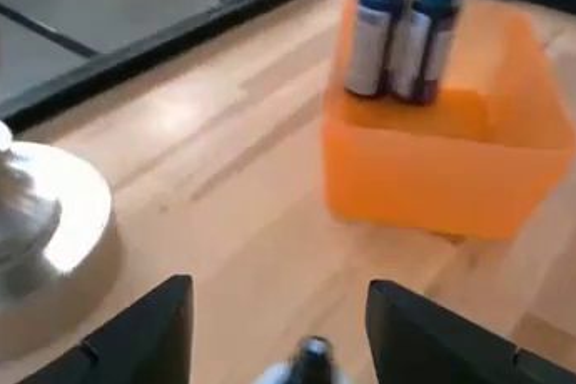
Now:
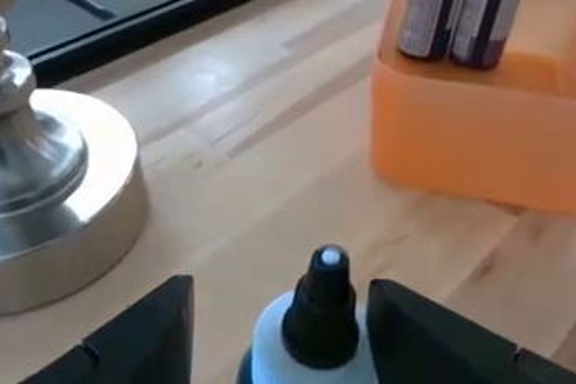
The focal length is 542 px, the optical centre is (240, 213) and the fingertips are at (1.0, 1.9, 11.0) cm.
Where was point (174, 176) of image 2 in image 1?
[142, 221]
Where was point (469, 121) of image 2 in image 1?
[409, 164]
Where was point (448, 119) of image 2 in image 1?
[390, 163]
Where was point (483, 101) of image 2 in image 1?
[417, 147]
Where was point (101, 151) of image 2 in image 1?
[73, 202]
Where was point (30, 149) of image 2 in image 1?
[10, 207]
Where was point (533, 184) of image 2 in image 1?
[469, 214]
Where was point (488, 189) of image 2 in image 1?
[430, 221]
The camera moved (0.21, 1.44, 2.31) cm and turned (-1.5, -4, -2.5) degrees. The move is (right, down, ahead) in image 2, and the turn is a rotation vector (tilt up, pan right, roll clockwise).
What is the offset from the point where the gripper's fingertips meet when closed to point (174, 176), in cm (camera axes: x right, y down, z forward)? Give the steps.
Match in image 1: (142, 221)
Lens distortion: small
Corrected for the turn = (142, 221) rotated by (1.5, 4, 2.5) degrees = (181, 203)
Shift in y = 203 − 176 = 27 px
Pixels from centre = 203 − 213 = -10 px
Depth = (focal length × move down − pixels from centre × move ahead) / shift = (542 × 1.44 − (-10) × 2.31) / 27 = (780.48 − (-23.1)) / 27 = 803.58 / 27 = 29.8 cm
Right of the camera = (x − centre x) × depth / focal length = (174 − 240) × 29.8 / 542 = -3.6 cm
Down from the camera = (y − centre y) × depth / focal length = (176 − 213) × 29.8 / 542 = -2.0 cm
From the fingertips = (right, down, depth) − fingertips = (-3.6, -2.0, 29.8) − (1.0, 1.9, 11.0) = (-4.6, -3.9, 18.8) cm
Between the fingers? no
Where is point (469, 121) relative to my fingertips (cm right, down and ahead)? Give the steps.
Match in image 1: (409, 164)
Lens distortion: small
Corrected for the turn = (409, 164) rotated by (1.5, 4, 2.5) degrees = (454, 157)
Shift in y = 157 − 121 = 36 px
Pixels from centre = 157 − 213 = -56 px
Depth = (focal length × move down − pixels from centre × move ahead) / shift = (542 × 1.44 − (-56) × 2.31) / 36 = (780.48 − (-129.36)) / 36 = 909.84 / 36 = 25.3 cm
Right of the camera = (x − centre x) × depth / focal length = (469 − 240) × 25.3 / 542 = 10.7 cm
Down from the camera = (y − centre y) × depth / focal length = (121 − 213) × 25.3 / 542 = -4.3 cm
From the fingertips = (right, down, depth) − fingertips = (10.7, -4.3, 25.3) − (1.0, 1.9, 11.0) = (9.7, -6.2, 14.3) cm
Between the fingers? no
